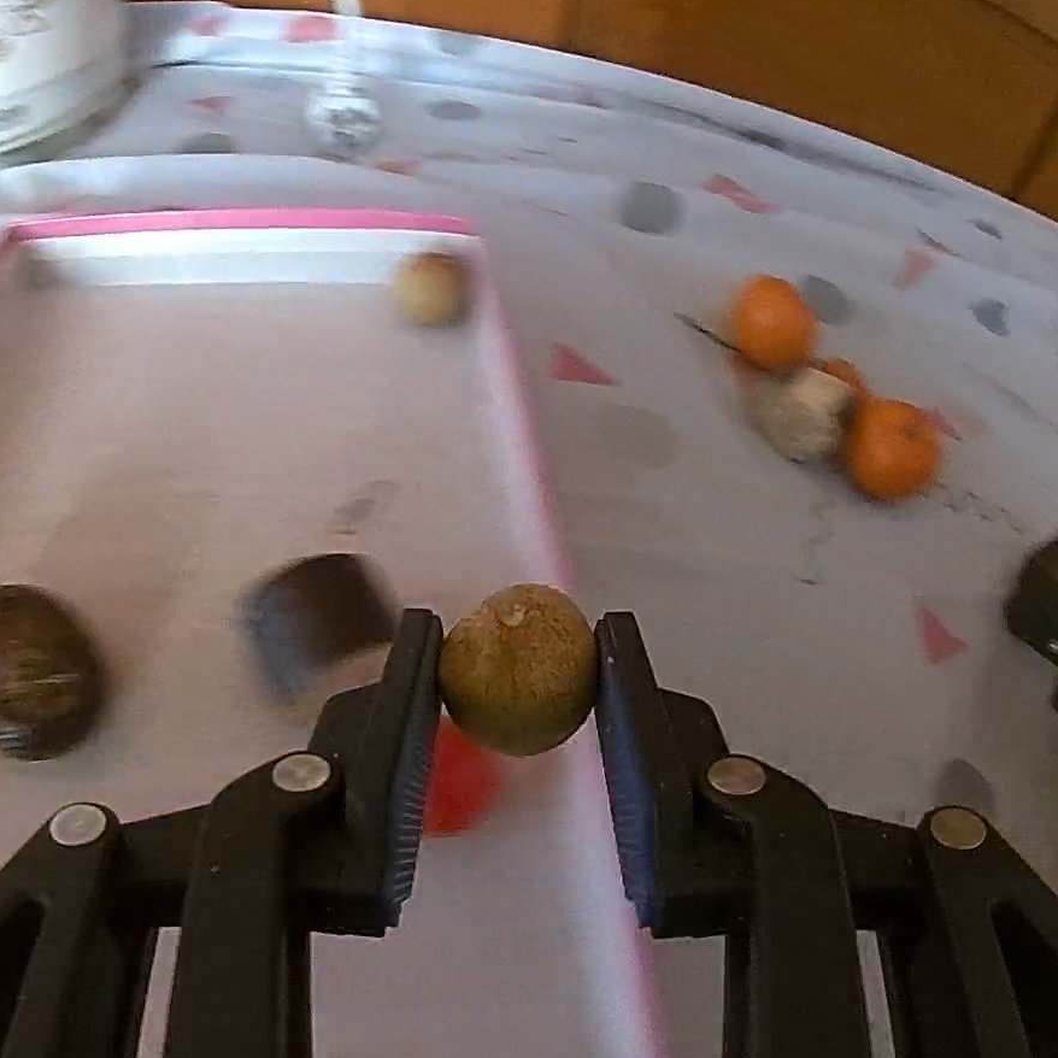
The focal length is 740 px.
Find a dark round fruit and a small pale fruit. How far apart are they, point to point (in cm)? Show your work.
Dark round fruit: pixel (23, 672), depth: about 13.4 cm
Small pale fruit: pixel (430, 287), depth: about 25.3 cm
Gap across the image: about 13.3 cm
Depth gap = 25.3 - 13.4 = 11.9 cm
Total distance = sqrt(gap across the image^2 + depth gap^2) = sqrt(13.3^2 + 11.9^2) = 17.8 cm
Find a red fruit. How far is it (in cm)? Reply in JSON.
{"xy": [463, 781], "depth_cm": 14.4}
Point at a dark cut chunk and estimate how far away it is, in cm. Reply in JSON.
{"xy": [318, 624], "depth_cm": 14.9}
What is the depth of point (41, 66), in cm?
27.8
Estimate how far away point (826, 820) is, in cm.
6.9
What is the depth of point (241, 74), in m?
0.39
